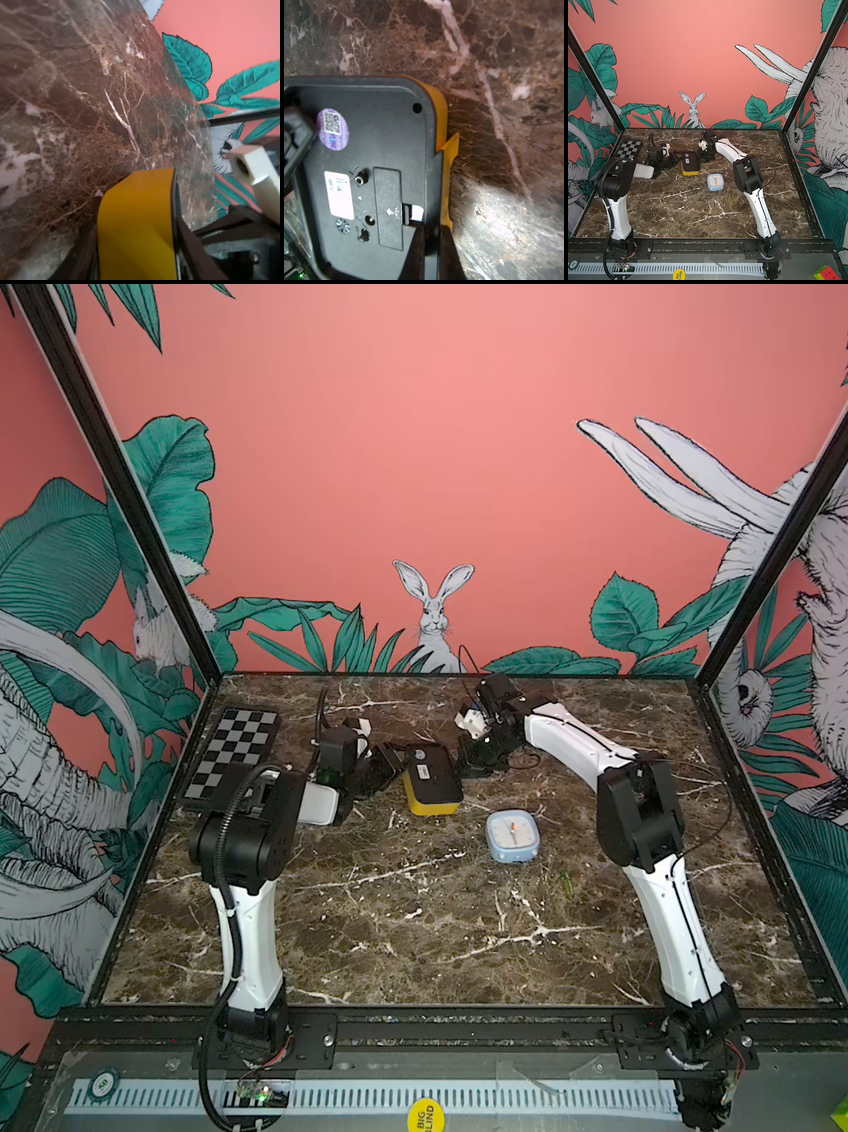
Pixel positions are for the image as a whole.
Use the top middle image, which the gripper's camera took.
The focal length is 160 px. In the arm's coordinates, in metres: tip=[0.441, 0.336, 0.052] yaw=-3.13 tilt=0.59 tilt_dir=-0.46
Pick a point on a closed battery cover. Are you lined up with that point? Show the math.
Closed battery cover: pixel (388, 208)
Spot straight below the gripper: (454, 203)
Gap right in the image ≈ -0.028 m
Gap up in the image ≈ 0.010 m (measured parallel to the ground, though from here the point appears below the landing spot)
Image right, in the arm's axes = (cos(yaw), sin(yaw)) = (cos(-3.13), sin(-3.13)) = (-1.000, -0.012)
Image up, in the arm's axes = (-sin(yaw), cos(yaw)) = (0.012, -1.000)
Move = gap right × image right + gap up × image up = -0.028 × (-1.000, -0.012) + 0.010 × (0.012, -1.000) = (0.028, -0.010) m
Target = tip + move = (0.441, 0.336) + (0.028, -0.010) = (0.469, 0.326) m
Length of the move = √(0.028² + (-0.010)²) = 0.030 m
Lined up (within 0.02 m)? 0.030 ≥ 0.02, so no
